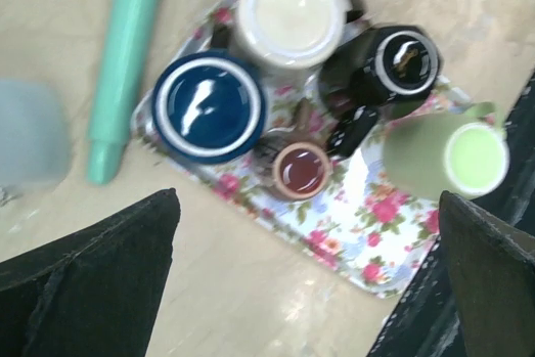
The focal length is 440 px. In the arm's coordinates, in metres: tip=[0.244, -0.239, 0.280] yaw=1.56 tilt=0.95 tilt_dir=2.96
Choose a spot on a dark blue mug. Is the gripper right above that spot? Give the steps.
Dark blue mug: at (209, 106)
Where the gripper would land: (258, 179)
Error right in the picture ≈ -0.039 m
Error up in the picture ≈ 0.053 m
Picture right, in the arm's axes = (cos(yaw), sin(yaw)) = (cos(1.56), sin(1.56)) = (0.011, 1.000)
Picture up, in the arm's axes = (-sin(yaw), cos(yaw)) = (-1.000, 0.011)
Move = error right * picture right + error up * picture up = -0.039 * (0.011, 1.000) + 0.053 * (-1.000, 0.011) = (-0.053, -0.038) m
Target = tip + move = (0.244, -0.239) + (-0.053, -0.038) = (0.191, -0.277) m
Length of the move = sqrt((-0.053)^2 + (-0.038)^2) = 0.065 m
Lined up (within 0.02 m)? 0.065 >= 0.02, so no
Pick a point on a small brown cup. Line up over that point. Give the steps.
Small brown cup: at (291, 159)
Where the gripper would land: (258, 179)
Error right in the picture ≈ 0.020 m
Error up in the picture ≈ 0.016 m
Picture right, in the arm's axes = (cos(yaw), sin(yaw)) = (cos(1.56), sin(1.56)) = (0.011, 1.000)
Picture up, in the arm's axes = (-sin(yaw), cos(yaw)) = (-1.000, 0.011)
Move = error right * picture right + error up * picture up = 0.020 * (0.011, 1.000) + 0.016 * (-1.000, 0.011) = (-0.016, 0.020) m
Target = tip + move = (0.244, -0.239) + (-0.016, 0.020) = (0.228, -0.219) m
Length of the move = sqrt((-0.016)^2 + 0.020^2) = 0.026 m
Lined up already (within 0.02 m)? 0.026 >= 0.02, so no
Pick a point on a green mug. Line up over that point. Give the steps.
Green mug: at (444, 147)
Where the gripper would land: (258, 179)
Error right in the picture ≈ 0.137 m
Error up in the picture ≈ 0.026 m
Picture right, in the arm's axes = (cos(yaw), sin(yaw)) = (cos(1.56), sin(1.56)) = (0.011, 1.000)
Picture up, in the arm's axes = (-sin(yaw), cos(yaw)) = (-1.000, 0.011)
Move = error right * picture right + error up * picture up = 0.137 * (0.011, 1.000) + 0.026 * (-1.000, 0.011) = (-0.024, 0.137) m
Target = tip + move = (0.244, -0.239) + (-0.024, 0.137) = (0.220, -0.102) m
Length of the move = sqrt((-0.024)^2 + 0.137^2) = 0.139 m
Lined up already (within 0.02 m)? 0.139 >= 0.02, so no
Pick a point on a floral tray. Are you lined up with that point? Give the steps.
Floral tray: at (365, 227)
Where the gripper would land: (258, 179)
Error right in the picture ≈ 0.108 m
Error up in the picture ≈ -0.047 m
Picture right, in the arm's axes = (cos(yaw), sin(yaw)) = (cos(1.56), sin(1.56)) = (0.011, 1.000)
Picture up, in the arm's axes = (-sin(yaw), cos(yaw)) = (-1.000, 0.011)
Move = error right * picture right + error up * picture up = 0.108 * (0.011, 1.000) + (-0.047) * (-1.000, 0.011) = (0.048, 0.107) m
Target = tip + move = (0.244, -0.239) + (0.048, 0.107) = (0.292, -0.132) m
Length of the move = sqrt(0.048^2 + 0.107^2) = 0.117 m
Lined up (within 0.02 m)? 0.117 >= 0.02, so no
